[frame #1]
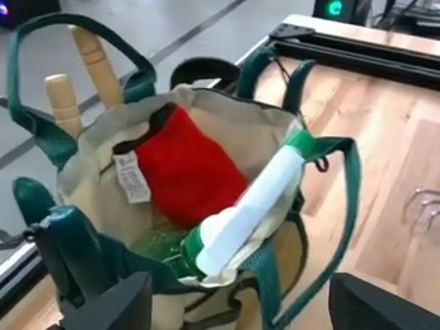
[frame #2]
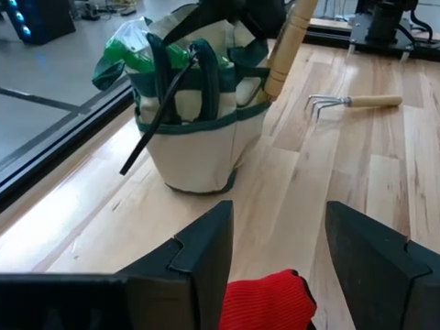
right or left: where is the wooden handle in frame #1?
Left.
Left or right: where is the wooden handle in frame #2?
Right.
